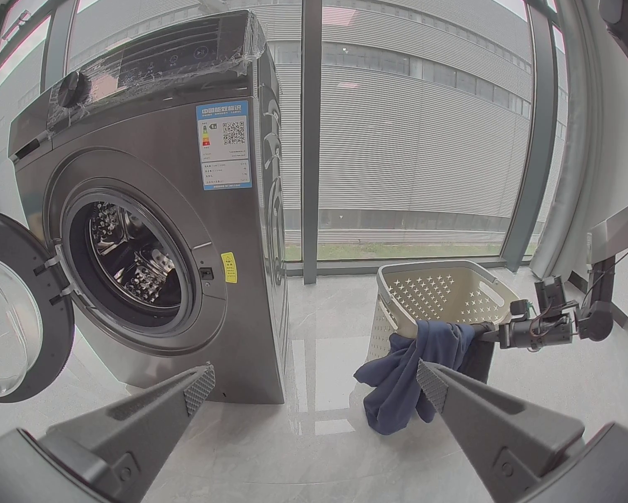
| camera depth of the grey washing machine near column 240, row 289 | 33.9 centimeters |
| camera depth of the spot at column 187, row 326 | 38.3 centimeters |
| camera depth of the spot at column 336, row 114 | 89.0 centimeters |
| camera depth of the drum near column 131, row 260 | 57.9 centimeters |
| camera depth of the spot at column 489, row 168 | 102.5 centimeters |
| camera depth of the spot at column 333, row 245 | 120.3 centimeters |
